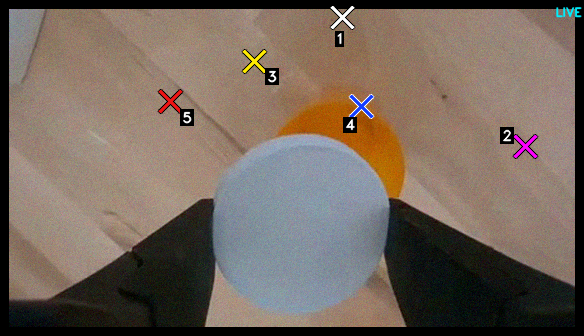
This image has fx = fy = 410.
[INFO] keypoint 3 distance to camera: 18.3 cm.
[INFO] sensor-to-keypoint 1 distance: 17.4 cm.
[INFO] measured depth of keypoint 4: 18.3 cm.
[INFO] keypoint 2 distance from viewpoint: 18.2 cm.
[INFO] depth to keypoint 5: 19.3 cm.
